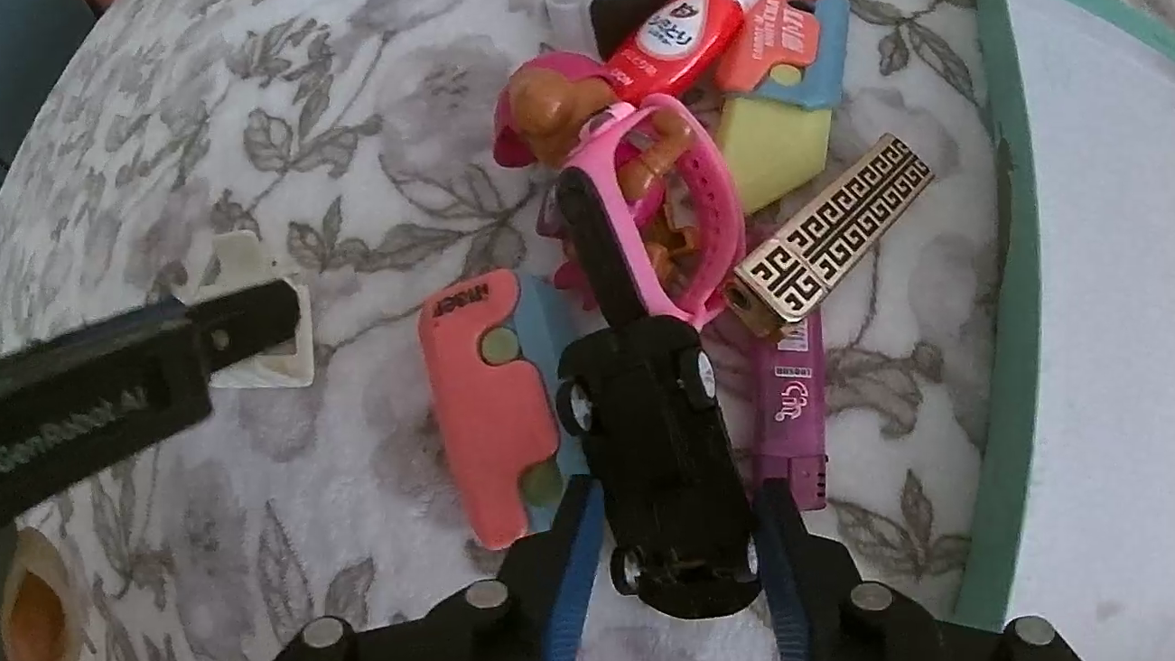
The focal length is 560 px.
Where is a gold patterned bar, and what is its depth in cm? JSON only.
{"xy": [829, 242], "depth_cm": 13.6}
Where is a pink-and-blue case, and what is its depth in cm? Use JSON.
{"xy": [490, 405], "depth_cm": 13.2}
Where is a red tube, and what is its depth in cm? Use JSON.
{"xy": [690, 23], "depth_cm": 15.4}
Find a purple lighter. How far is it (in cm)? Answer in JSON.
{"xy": [787, 420], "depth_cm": 13.7}
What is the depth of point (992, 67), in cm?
16.9
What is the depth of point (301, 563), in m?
0.139
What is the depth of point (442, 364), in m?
0.135
